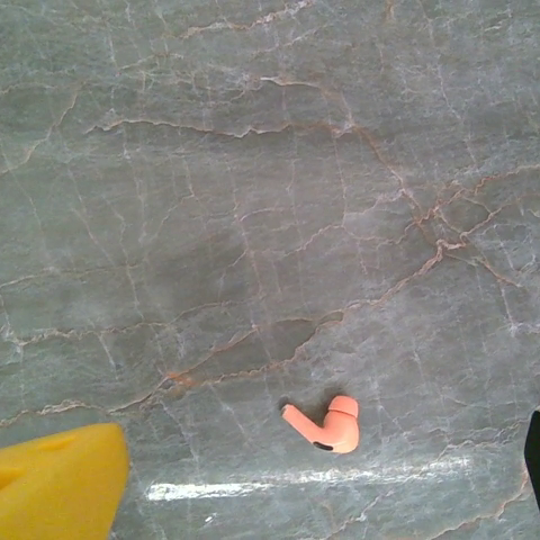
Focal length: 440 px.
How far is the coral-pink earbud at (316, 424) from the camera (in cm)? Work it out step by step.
True size ≈ 2.6 cm
Endpoints: (290, 424), (357, 424)
Apparent size = 357 − 290 = 67 px
Distance from the camera = focal length × true size ÷ apparent size = 440 × 2.6 ÷ 67 = 17.1 cm
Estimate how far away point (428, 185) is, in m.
0.196
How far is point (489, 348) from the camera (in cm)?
20.3
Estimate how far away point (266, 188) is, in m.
0.179
